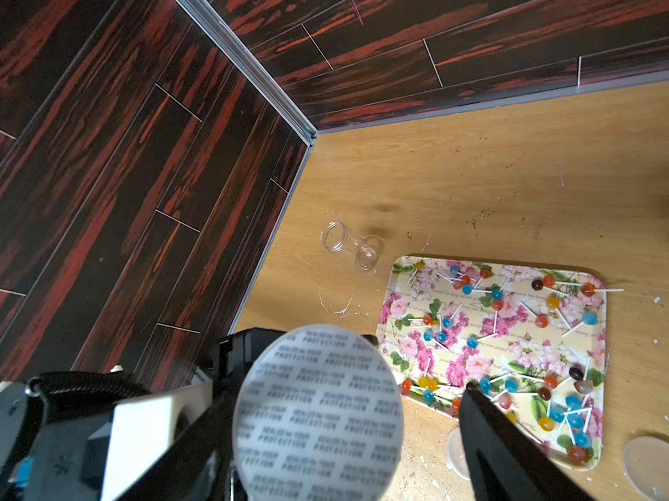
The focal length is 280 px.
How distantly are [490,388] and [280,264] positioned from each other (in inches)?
20.75

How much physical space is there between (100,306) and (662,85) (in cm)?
104.1

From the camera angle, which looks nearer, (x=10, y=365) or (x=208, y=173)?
(x=10, y=365)

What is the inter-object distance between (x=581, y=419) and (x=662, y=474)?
66 millimetres

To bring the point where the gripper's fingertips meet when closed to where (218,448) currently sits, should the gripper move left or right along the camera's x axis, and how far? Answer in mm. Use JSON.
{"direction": "left", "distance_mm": 39}

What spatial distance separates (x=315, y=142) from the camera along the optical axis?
33.85 inches

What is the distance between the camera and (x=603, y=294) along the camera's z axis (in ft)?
1.104

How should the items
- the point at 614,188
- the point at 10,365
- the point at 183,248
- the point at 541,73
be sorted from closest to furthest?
the point at 614,188, the point at 541,73, the point at 10,365, the point at 183,248

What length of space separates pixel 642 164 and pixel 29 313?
1010 millimetres

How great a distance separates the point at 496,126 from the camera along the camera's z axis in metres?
0.519

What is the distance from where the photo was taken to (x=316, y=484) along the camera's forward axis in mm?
78

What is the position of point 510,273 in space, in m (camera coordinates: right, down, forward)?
(0.260, 0.032, 0.406)

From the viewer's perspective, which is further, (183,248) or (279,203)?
(279,203)

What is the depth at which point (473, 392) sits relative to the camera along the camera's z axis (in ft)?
0.299

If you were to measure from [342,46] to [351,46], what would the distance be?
2.0cm

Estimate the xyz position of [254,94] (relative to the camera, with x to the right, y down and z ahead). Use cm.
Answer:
(-22.0, -40.5, 78.2)

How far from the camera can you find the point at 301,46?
0.628m

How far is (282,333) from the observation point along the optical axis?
0.578 feet

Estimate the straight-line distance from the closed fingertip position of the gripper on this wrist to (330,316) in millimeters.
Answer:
493

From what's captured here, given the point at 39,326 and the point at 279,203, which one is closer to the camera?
the point at 39,326

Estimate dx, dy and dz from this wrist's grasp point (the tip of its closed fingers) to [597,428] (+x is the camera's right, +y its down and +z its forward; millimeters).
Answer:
(288, 135, 206)

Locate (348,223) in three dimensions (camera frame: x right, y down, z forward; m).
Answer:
(0.036, -0.058, 0.648)

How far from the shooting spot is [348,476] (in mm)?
79

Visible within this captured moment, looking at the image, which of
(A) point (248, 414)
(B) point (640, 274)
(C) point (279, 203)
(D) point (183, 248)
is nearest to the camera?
(A) point (248, 414)

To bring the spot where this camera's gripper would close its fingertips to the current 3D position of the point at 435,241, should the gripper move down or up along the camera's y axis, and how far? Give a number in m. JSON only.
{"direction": "up", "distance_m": 0.065}

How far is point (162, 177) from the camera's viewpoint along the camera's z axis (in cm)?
65.1

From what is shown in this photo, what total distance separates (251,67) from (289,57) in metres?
0.129
